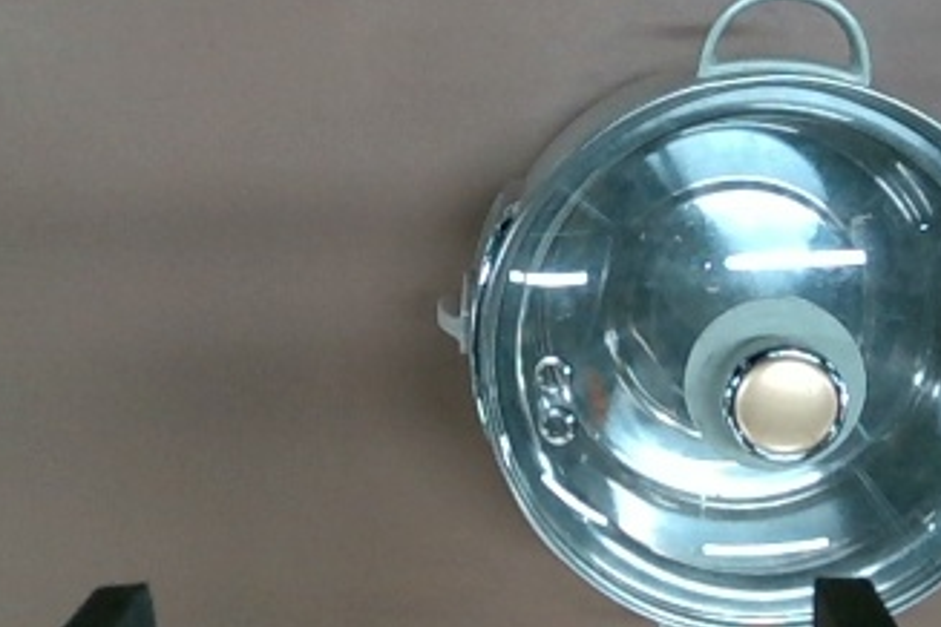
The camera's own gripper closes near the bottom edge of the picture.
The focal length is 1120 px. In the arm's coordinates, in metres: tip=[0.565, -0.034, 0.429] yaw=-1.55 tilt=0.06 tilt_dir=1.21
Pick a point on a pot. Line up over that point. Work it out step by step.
Pot: at (755, 320)
Spot straight below the gripper: (575, 252)
Gap right in the image ≈ 0.073 m
Gap up in the image ≈ -0.017 m
Image right, in the arm's axes = (cos(yaw), sin(yaw)) = (cos(-1.55), sin(-1.55)) = (0.021, -1.000)
Image up, in the arm's axes = (-sin(yaw), cos(yaw)) = (1.000, 0.021)
Move = gap right × image right + gap up × image up = 0.073 × (0.021, -1.000) + (-0.017) × (1.000, 0.021) = (-0.015, -0.073) m
Target = tip + move = (0.565, -0.034) + (-0.015, -0.073) = (0.550, -0.107) m
Length of the move = √((-0.015)² + (-0.073)²) = 0.075 m
Lined up before the move (within 0.02 m)? 0.075 ≥ 0.02, so no
